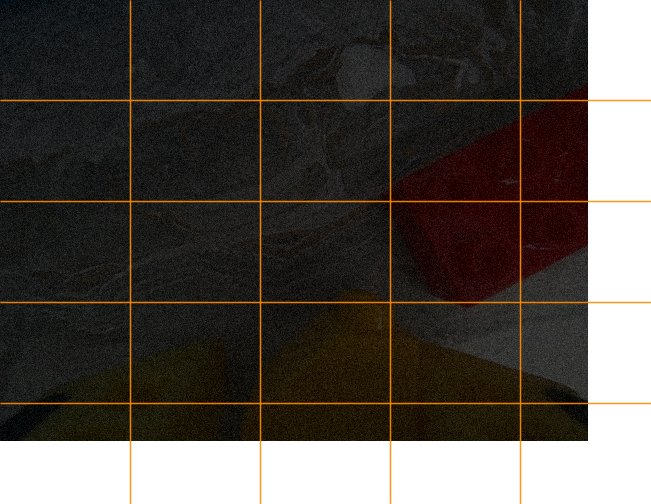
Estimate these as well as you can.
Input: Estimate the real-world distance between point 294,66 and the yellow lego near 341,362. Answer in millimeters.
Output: approximately 79 mm
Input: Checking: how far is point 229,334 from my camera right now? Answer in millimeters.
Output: approximately 96 mm
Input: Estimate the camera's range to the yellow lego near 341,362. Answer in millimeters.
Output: approximately 62 mm
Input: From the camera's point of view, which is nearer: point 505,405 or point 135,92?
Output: point 505,405
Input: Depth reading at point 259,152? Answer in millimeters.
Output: approximately 99 mm
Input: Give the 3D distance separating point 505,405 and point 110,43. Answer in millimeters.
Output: approximately 127 mm
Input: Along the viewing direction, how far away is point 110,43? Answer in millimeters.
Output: approximately 102 mm
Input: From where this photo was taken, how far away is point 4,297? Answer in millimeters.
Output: approximately 97 mm
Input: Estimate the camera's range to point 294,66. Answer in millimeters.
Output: approximately 101 mm
